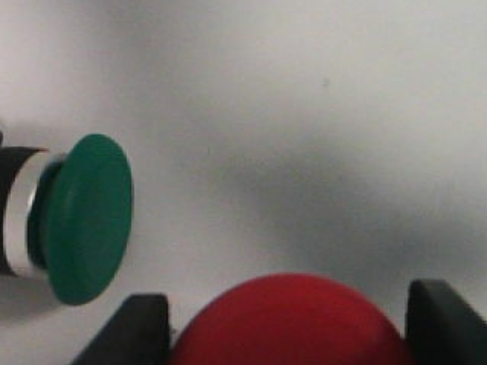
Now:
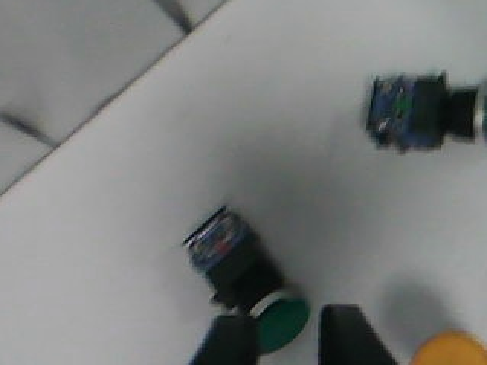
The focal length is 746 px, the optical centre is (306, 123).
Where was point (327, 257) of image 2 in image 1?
out of view
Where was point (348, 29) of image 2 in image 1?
out of view
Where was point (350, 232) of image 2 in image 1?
out of view
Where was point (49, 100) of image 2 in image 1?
out of view
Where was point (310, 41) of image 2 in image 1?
out of view
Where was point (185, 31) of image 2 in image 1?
out of view
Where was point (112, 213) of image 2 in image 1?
out of view
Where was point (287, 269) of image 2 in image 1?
out of view
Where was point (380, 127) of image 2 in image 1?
out of view
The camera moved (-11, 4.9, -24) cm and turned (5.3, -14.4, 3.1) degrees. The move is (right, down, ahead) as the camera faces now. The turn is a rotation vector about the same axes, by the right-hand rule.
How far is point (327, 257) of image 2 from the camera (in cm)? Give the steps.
In image 1: out of view, so can't triangulate
Estimated depth ≈ 43.5 cm
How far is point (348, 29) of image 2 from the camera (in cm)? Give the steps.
In image 1: out of view, so can't triangulate
Estimated depth ≈ 48.7 cm
